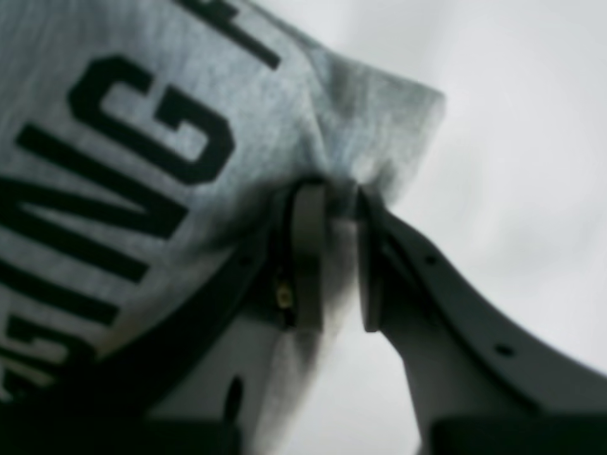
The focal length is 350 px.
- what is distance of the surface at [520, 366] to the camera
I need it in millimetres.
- about 50mm
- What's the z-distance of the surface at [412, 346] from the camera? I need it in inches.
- about 3.1in
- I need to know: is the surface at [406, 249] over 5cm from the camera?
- yes
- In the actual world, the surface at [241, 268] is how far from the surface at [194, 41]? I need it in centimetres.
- about 6.9cm
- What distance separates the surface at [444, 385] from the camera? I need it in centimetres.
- about 6.5cm
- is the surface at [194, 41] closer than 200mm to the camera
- yes
